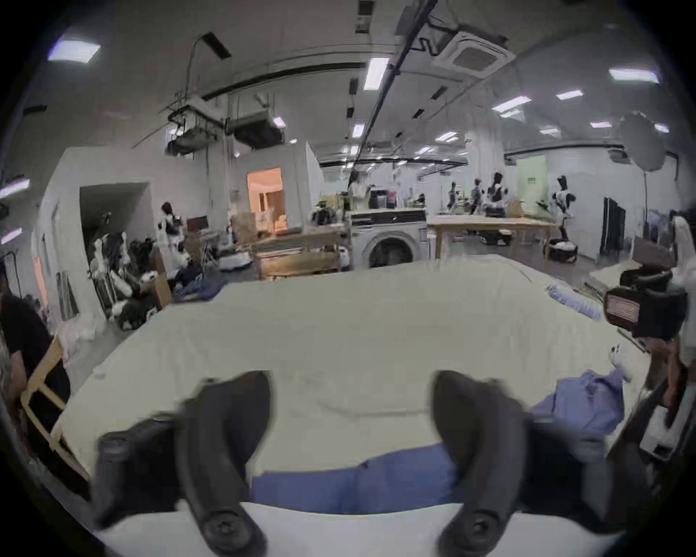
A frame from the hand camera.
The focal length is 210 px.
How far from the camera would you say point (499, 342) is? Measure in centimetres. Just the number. 41.7
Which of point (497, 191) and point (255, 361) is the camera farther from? point (497, 191)
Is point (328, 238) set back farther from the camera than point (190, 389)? yes
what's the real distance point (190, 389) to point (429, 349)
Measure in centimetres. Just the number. 58.2
